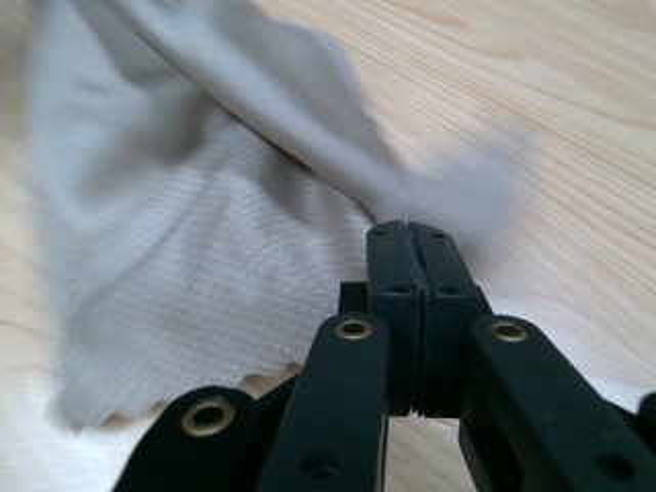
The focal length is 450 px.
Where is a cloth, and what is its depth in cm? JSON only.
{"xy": [220, 177], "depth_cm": 15.5}
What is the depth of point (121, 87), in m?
0.172
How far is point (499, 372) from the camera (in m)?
0.063
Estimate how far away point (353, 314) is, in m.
0.076
